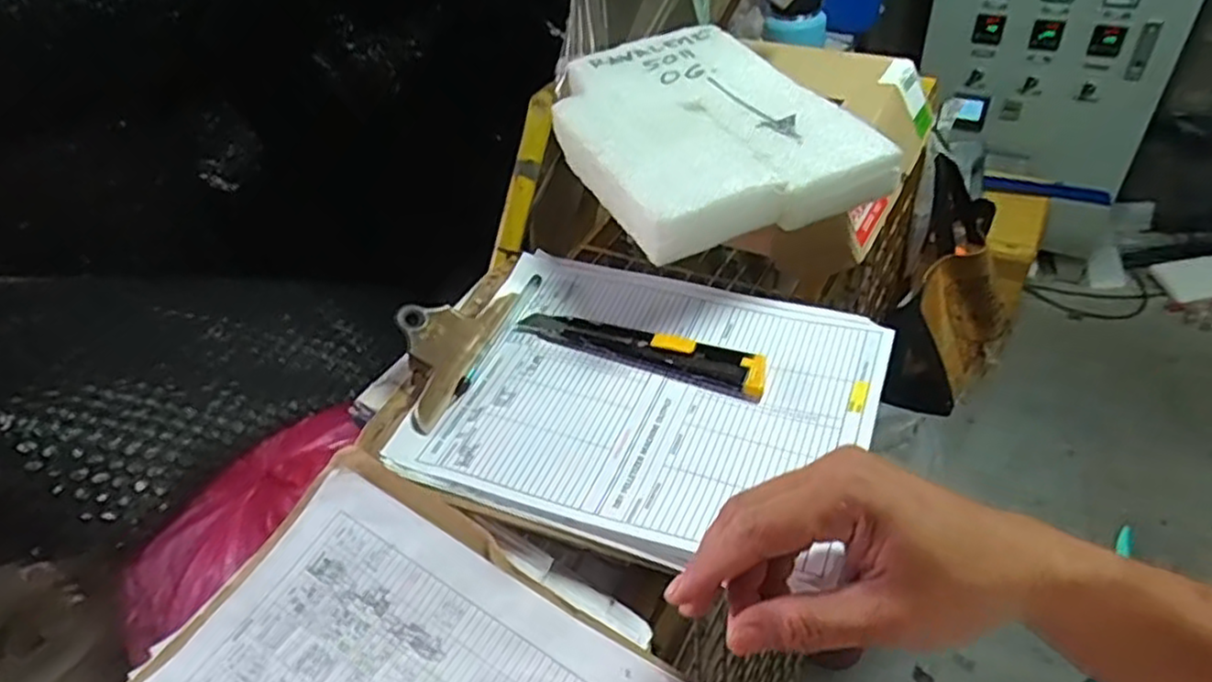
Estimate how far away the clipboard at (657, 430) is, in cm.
50.0
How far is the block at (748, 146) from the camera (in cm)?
62.2
